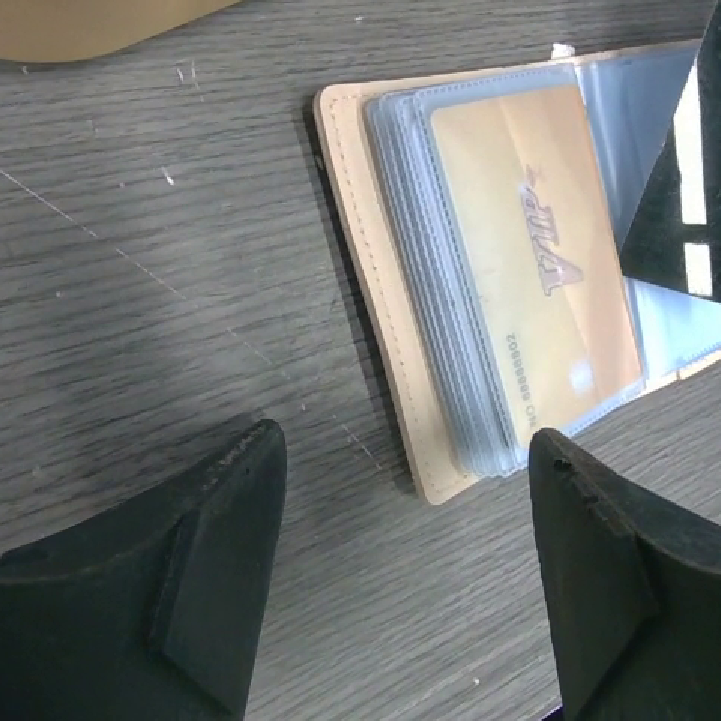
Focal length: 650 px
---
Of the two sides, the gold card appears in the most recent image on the right.
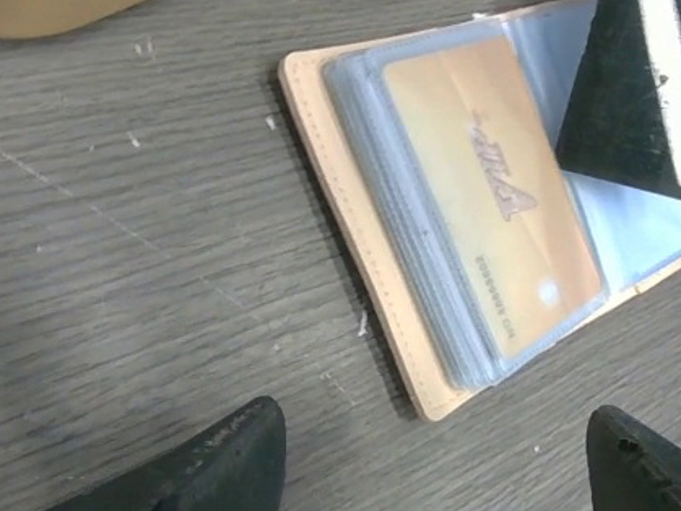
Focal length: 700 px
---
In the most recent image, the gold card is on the right.
